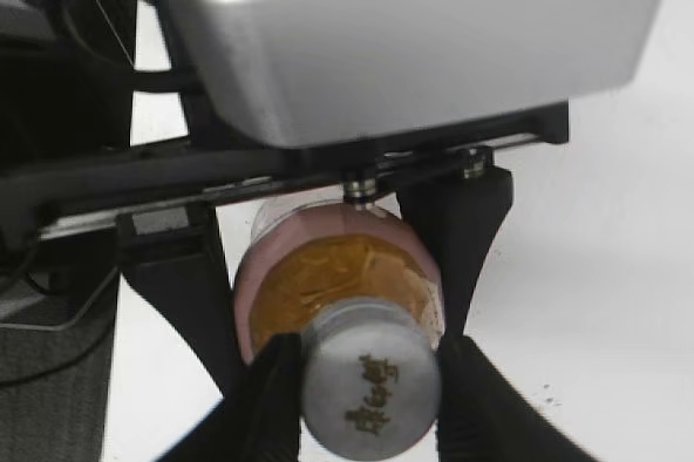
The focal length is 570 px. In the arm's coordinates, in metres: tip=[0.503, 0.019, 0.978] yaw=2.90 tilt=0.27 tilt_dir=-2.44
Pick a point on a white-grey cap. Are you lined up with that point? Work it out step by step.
White-grey cap: pixel (371, 384)
Spot straight below the gripper: (372, 380)
Gap right in the picture ≈ -0.003 m
Gap up in the picture ≈ 0.004 m
Picture right, in the arm's axes = (cos(yaw), sin(yaw)) = (cos(2.90), sin(2.90)) = (-0.971, 0.239)
Picture up, in the arm's axes = (-sin(yaw), cos(yaw)) = (-0.239, -0.971)
Move = gap right * picture right + gap up * picture up = -0.003 * (-0.971, 0.239) + 0.004 * (-0.239, -0.971) = (0.002, -0.005) m
New position = tip + move = (0.503, 0.019) + (0.002, -0.005) = (0.505, 0.014) m
Length of the move = sqrt(0.002^2 + (-0.005)^2) = 0.005 m
Lined up (within 0.02 m)? 0.005 < 0.02, so yes
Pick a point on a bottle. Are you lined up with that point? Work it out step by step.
Bottle: pixel (334, 272)
Spot straight below the gripper: (372, 380)
Gap right in the picture ≈ -0.005 m
Gap up in the picture ≈ 0.017 m
Picture right, in the arm's axes = (cos(yaw), sin(yaw)) = (cos(2.90), sin(2.90)) = (-0.971, 0.239)
Picture up, in the arm's axes = (-sin(yaw), cos(yaw)) = (-0.239, -0.971)
Move = gap right * picture right + gap up * picture up = -0.005 * (-0.971, 0.239) + 0.017 * (-0.239, -0.971) = (0.001, -0.018) m
New position = tip + move = (0.503, 0.019) + (0.001, -0.018) = (0.504, 0.001) m
Length of the move = sqrt(0.001^2 + (-0.018)^2) = 0.018 m
Lined up (within 0.02 m)? 0.018 < 0.02, so yes
